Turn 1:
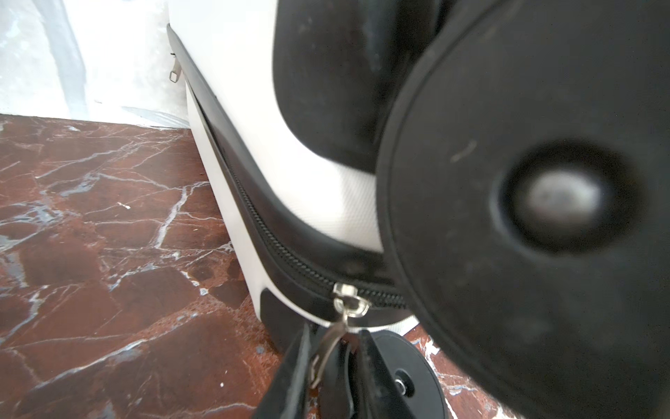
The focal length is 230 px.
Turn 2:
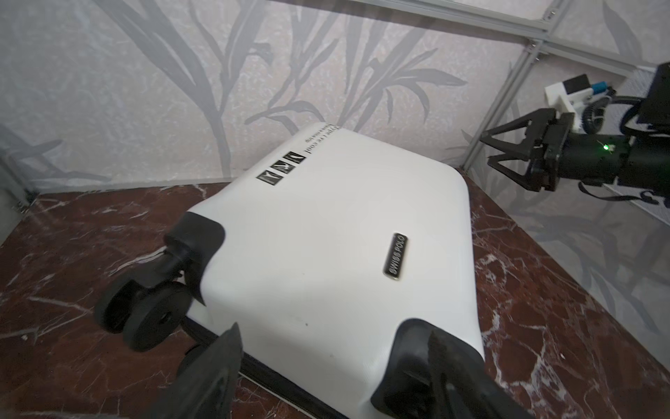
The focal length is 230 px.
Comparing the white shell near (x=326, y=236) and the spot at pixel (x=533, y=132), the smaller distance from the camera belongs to the white shell near (x=326, y=236).
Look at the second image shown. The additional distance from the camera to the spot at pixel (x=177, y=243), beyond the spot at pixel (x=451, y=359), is 14.6 cm.
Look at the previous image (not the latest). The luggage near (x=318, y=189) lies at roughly 7.1 cm from the camera.
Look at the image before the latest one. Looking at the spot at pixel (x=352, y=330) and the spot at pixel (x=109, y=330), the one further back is the spot at pixel (x=109, y=330).
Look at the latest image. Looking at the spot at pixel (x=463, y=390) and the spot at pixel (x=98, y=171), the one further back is the spot at pixel (x=98, y=171).
